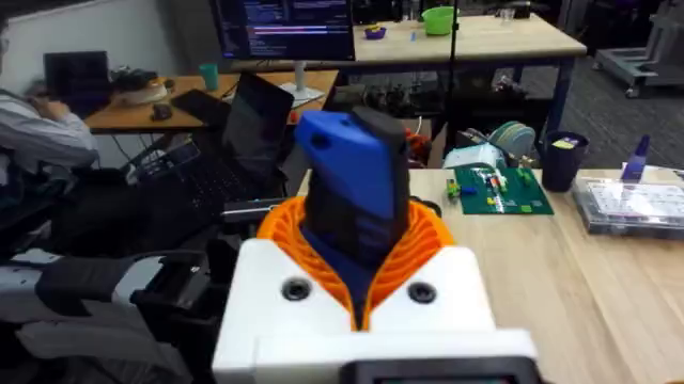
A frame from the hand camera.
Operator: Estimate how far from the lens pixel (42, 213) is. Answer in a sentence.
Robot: I'd estimate 1.39 m.
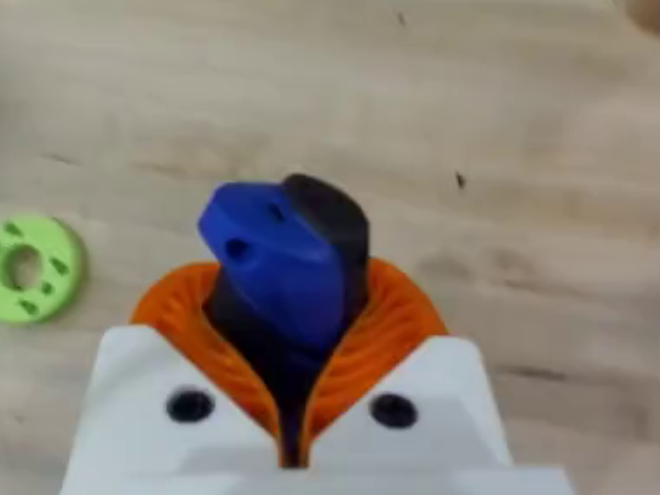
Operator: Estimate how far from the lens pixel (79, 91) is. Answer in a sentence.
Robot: I'd estimate 0.52 m.
